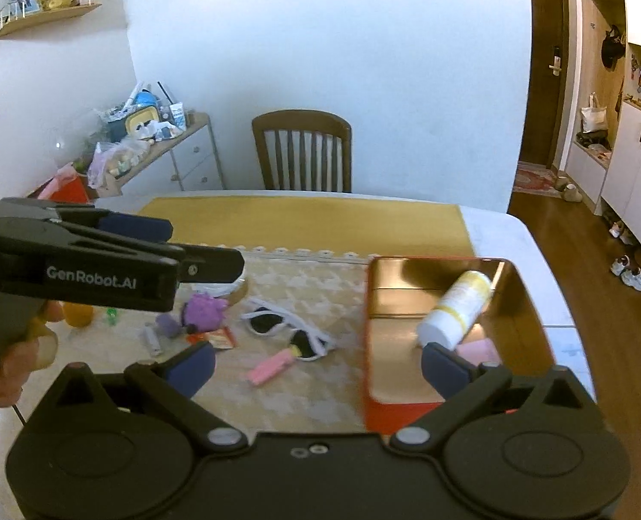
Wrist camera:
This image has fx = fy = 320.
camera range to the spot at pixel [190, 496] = 3.8 centimetres.
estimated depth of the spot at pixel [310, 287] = 41.8 centimetres.
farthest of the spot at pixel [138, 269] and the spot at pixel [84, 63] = The spot at pixel [84, 63].
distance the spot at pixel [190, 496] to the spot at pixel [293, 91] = 126.1 centimetres.
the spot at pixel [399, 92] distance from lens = 103.0 centimetres.
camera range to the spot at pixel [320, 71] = 102.8 centimetres.
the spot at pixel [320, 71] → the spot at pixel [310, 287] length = 95.3 centimetres.
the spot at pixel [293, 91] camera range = 109.5 centimetres.
